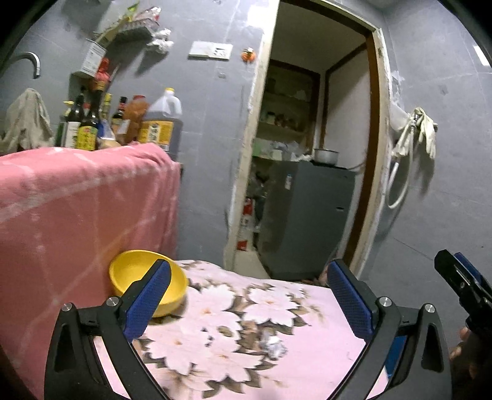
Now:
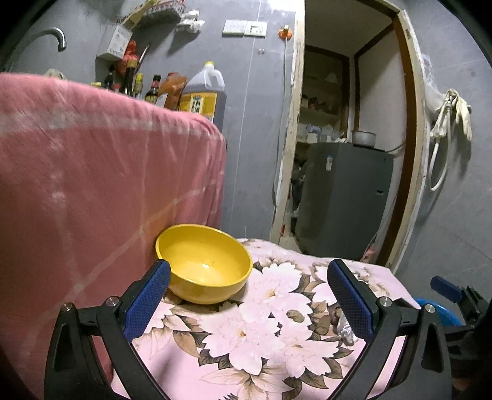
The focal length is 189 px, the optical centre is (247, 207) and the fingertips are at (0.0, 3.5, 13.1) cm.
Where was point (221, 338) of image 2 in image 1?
[161, 345]
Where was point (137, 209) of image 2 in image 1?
[93, 244]
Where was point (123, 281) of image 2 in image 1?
[86, 297]
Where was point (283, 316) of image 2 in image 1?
[214, 330]
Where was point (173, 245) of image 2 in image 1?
[126, 267]
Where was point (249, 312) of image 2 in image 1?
[186, 325]
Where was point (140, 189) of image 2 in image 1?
[94, 229]
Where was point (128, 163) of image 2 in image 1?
[83, 214]
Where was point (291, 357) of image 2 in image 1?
[216, 364]
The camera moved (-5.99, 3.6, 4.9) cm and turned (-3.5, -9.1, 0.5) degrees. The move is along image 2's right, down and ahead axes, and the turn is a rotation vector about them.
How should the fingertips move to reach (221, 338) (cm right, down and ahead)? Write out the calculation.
In image 1: (161, 345)
Lens distortion: too large to triangulate
Depth by eye ≈ 18.0 cm
Right of the camera ≈ -3.0 cm
Down from the camera ≈ 15.2 cm
From the fingertips = (right, down, depth) − fingertips = (-3.0, 15.2, 18.0) − (0.0, 3.5, 13.1) = (-3.0, 11.7, 4.9) cm
Would closing now pinch that exact spot? no
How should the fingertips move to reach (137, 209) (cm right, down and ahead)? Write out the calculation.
In image 1: (93, 244)
Lens distortion: too large to triangulate
Depth by eye ≈ 16.3 cm
Right of the camera ≈ -10.7 cm
Down from the camera ≈ 0.1 cm
From the fingertips = (right, down, depth) − fingertips = (-10.7, 0.1, 16.3) − (0.0, 3.5, 13.1) = (-10.7, -3.4, 3.2) cm
Would closing now pinch that exact spot? no
